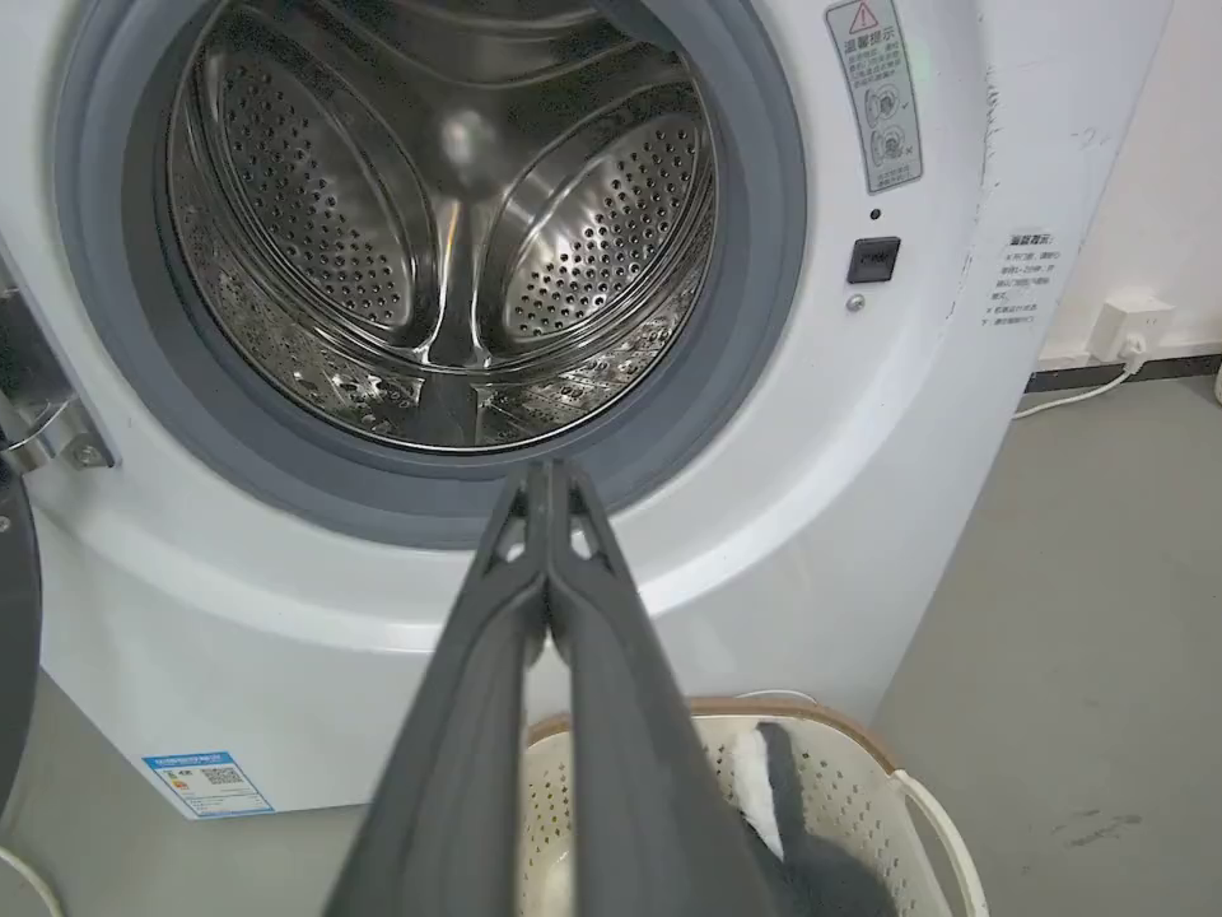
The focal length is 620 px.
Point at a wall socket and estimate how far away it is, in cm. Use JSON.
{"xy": [1137, 313], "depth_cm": 89.6}
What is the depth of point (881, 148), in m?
0.267
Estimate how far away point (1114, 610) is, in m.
0.677
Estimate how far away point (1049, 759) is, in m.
0.556
